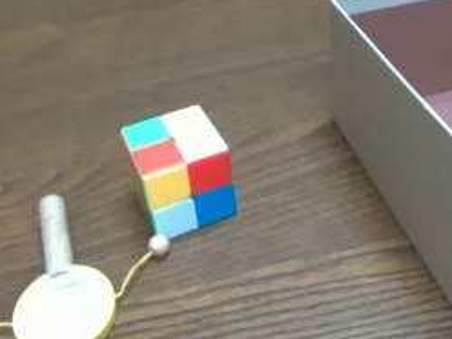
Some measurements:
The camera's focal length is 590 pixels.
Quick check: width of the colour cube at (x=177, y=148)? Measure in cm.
about 5.0 cm
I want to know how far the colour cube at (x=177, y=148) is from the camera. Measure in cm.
about 32.4 cm
